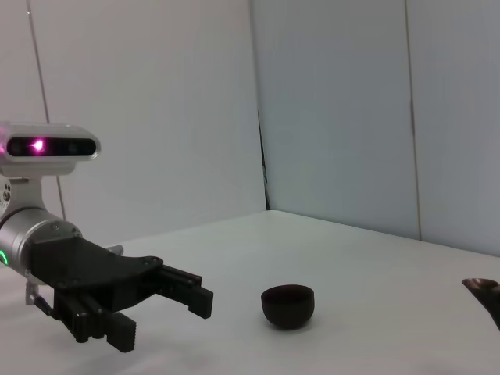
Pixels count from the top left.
Edge to edge, how wide is the teacup? Give it in centimetres. Roughly is fine.
Answer: I'd put it at 5 centimeters.
